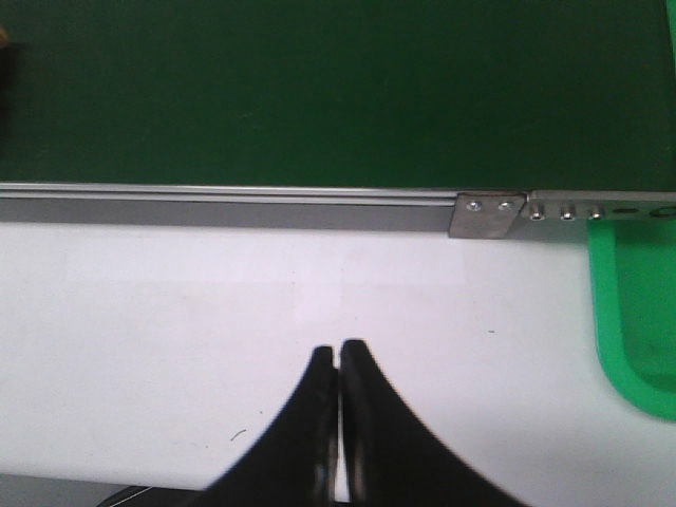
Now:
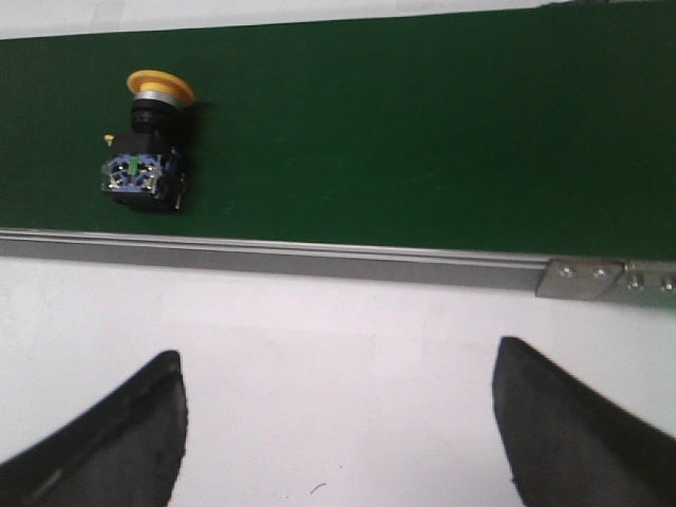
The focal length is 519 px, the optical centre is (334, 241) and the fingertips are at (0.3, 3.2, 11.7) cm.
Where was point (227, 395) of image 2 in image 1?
[141, 351]
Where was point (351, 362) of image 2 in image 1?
[270, 310]
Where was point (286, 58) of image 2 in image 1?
out of view
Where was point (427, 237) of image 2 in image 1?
[339, 176]
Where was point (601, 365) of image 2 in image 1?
[509, 299]
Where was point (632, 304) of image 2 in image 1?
[538, 241]
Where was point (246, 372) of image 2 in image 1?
[161, 327]
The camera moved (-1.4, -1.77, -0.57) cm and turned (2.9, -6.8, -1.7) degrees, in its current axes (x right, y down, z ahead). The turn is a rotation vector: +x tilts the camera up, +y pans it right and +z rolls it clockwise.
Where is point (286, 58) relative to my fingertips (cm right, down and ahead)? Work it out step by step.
In image 1: out of view, so can't triangulate
Estimated depth ≈ 33.7 cm
Right of the camera = (x - centre x) * depth / focal length = (286 - 334) * 33.7 / 519 = -3.1 cm
Down from the camera = (y - centre y) * depth / focal length = (58 - 241) * 33.7 / 519 = -11.9 cm
Offset = (right, down, depth) - fingertips = (-3.1, -11.9, 33.7) - (0.3, 3.2, 11.7) = (-3.4, -15.1, 22.0) cm
Would the fingertips close on that exact spot? no
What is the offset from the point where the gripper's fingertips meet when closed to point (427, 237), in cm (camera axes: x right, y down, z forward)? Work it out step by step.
In image 1: (339, 176)
Lens distortion: small
Without the rotation = (339, 176) rotated by (-2.9, 6.8, 1.7) degrees = (402, 203)
Shift in y = 203 - 237 = -34 px
Pixels from centre = 203 - 241 = -38 px
Depth = (focal length * move down - pixels from centre * move ahead) / shift = (519 * (-1.77) - (-38) * (-0.57)) / (-34) = (-918.63 - 21.66) / (-34) = -940.29 / (-34) = 27.7 cm
Right of the camera = (x - centre x) * depth / focal length = (427 - 334) * 27.7 / 519 = 5.0 cm
Down from the camera = (y - centre y) * depth / focal length = (237 - 241) * 27.7 / 519 = -0.2 cm
Offset = (right, down, depth) - fingertips = (5.0, -0.2, 27.7) - (0.3, 3.2, 11.7) = (4.7, -3.4, 16.0) cm
Would the fingertips close on that exact spot? no
